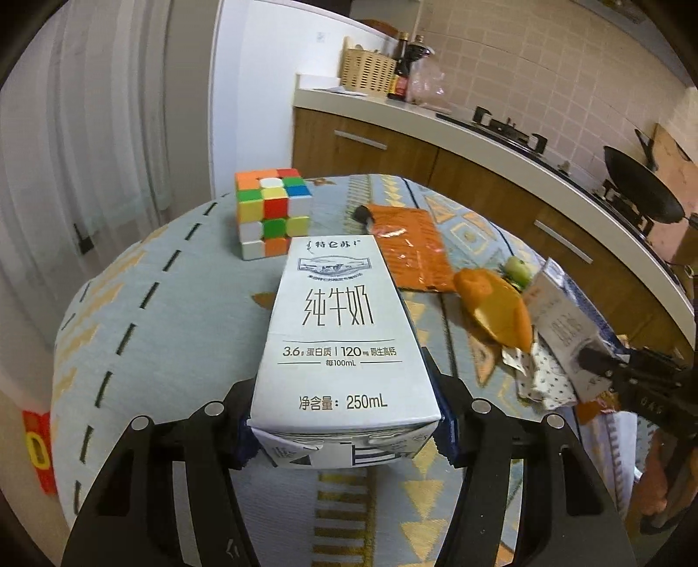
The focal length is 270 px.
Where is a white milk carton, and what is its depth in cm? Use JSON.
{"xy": [340, 331], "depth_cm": 10.0}
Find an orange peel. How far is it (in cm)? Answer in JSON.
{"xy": [493, 305], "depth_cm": 18.2}
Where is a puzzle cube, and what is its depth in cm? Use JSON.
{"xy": [273, 209], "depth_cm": 18.2}
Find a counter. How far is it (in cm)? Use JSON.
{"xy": [327, 104], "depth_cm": 52.1}
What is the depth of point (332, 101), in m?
0.510
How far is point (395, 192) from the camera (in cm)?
34.3
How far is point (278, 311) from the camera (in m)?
0.108
